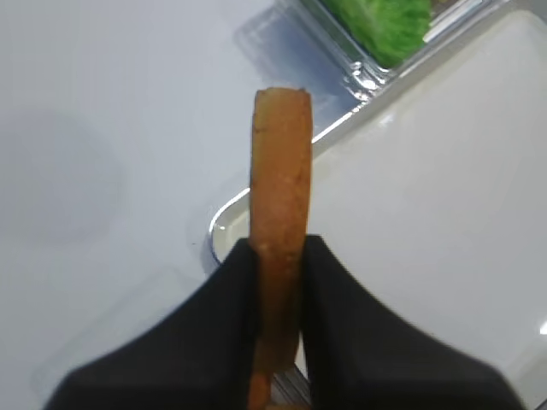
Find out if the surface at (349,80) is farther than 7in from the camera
yes

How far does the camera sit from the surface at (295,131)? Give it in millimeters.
approx. 113mm

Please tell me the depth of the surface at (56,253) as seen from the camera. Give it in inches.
approx. 13.3in

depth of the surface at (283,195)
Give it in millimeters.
approx. 106mm

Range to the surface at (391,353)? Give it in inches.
approx. 2.4in

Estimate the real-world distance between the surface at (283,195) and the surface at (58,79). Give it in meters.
approx. 0.331m

